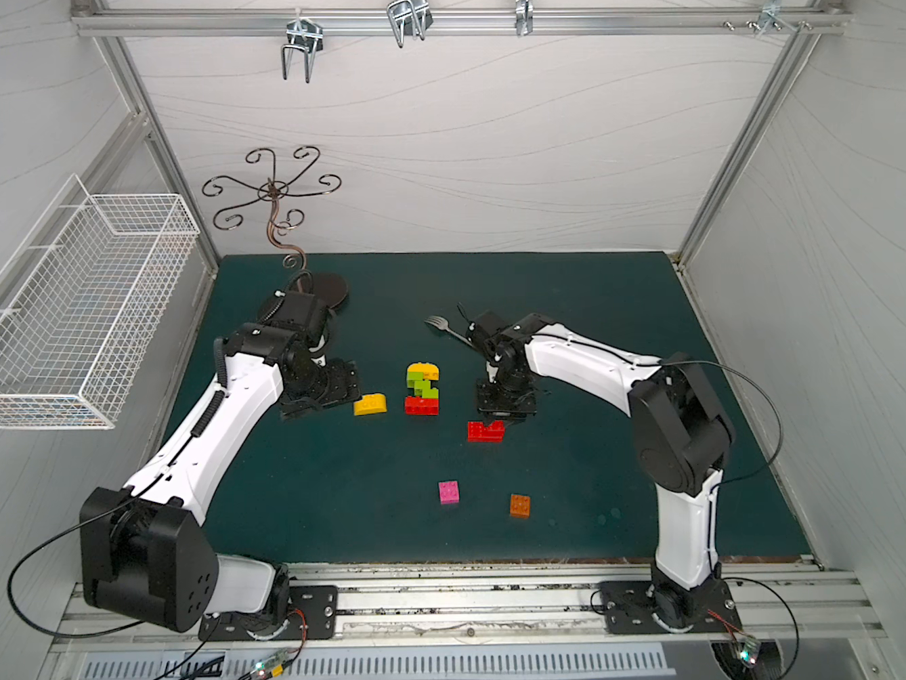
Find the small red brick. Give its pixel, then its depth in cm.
(416, 406), 95.9 cm
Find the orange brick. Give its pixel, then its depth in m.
(520, 504), 0.841 m
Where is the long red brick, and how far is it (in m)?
(480, 432), 0.922 m
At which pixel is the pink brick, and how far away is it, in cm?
(449, 492), 85.7 cm
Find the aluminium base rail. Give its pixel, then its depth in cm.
(785, 603), 68.7 cm
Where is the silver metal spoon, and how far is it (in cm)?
(440, 323), 110.2 cm
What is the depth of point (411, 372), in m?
0.995
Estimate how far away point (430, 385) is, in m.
0.983
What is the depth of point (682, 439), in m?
0.520
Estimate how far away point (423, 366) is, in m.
1.002
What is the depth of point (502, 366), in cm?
72.3
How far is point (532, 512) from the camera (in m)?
0.832
